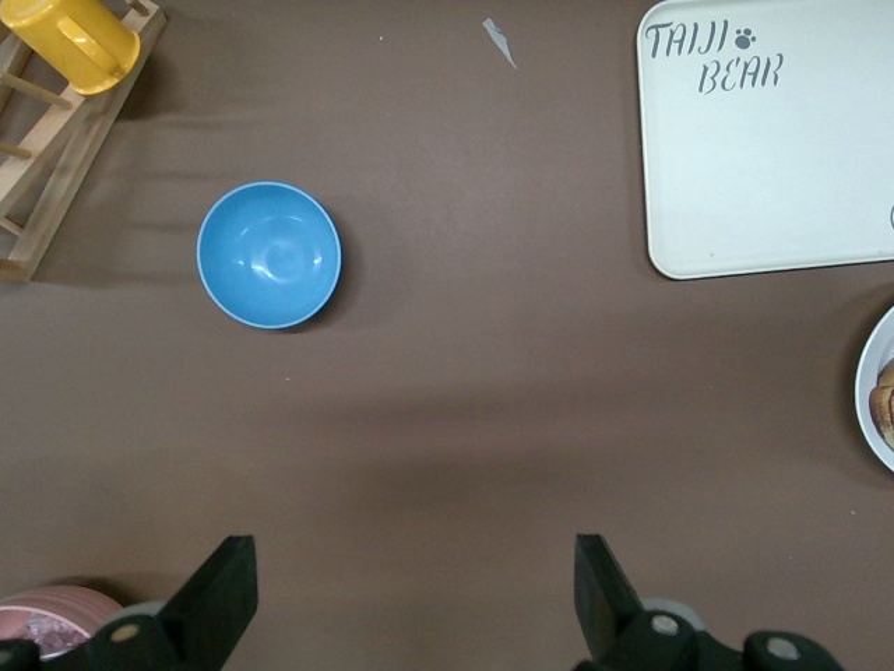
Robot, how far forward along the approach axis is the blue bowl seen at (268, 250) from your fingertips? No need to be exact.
Approximately 15 inches.
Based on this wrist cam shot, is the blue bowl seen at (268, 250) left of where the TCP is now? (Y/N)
Y.
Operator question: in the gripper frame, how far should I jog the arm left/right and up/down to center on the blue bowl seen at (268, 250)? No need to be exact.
Left: 7 inches, up: 5 inches.
